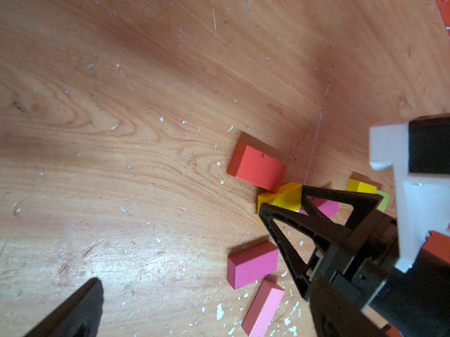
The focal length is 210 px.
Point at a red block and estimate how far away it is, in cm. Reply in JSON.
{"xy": [253, 167], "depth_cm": 19.5}
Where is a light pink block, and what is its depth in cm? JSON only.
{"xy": [268, 298], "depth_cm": 24.6}
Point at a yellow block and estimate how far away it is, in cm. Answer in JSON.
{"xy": [287, 198], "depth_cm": 22.1}
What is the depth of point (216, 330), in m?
0.235
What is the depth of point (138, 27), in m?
0.137
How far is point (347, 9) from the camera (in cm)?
23.3
